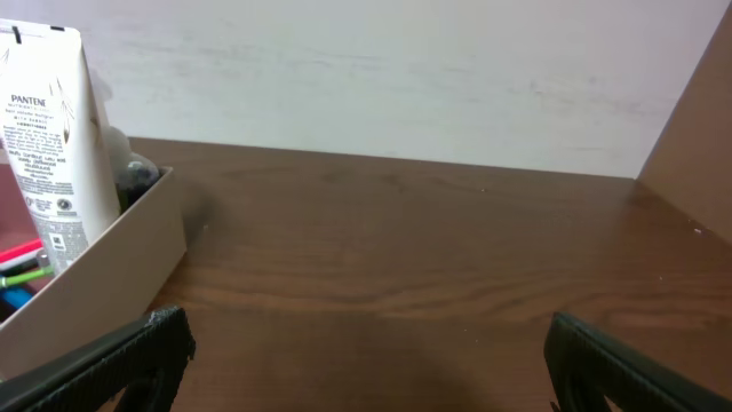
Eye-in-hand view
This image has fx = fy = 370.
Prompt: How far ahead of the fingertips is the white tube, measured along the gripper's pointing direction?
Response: 13.8 centimeters.

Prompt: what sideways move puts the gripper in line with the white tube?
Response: 18.2 centimeters left.

